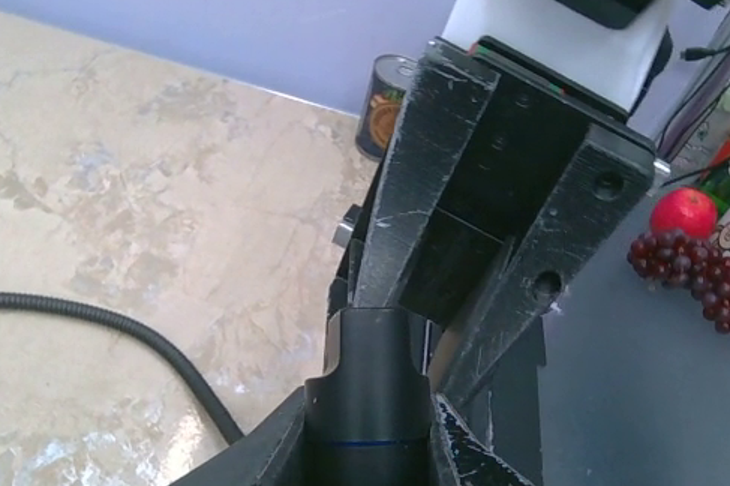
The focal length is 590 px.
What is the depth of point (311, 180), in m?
0.688
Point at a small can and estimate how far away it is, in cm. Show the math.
Pixel: (391, 75)
Edges: (362, 152), (399, 55)
Size in pixels = sqrt((399 - 362)^2 + (152 - 55)^2) = 104 px
Actual size ≈ 12.3 cm
Distance = focal length * actual size / size in pixels = 590 * 12.3 / 104 = 69.8 cm
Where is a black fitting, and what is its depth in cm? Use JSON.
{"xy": [369, 410], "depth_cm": 10.9}
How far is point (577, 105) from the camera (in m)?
0.159
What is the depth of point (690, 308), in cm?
71.7
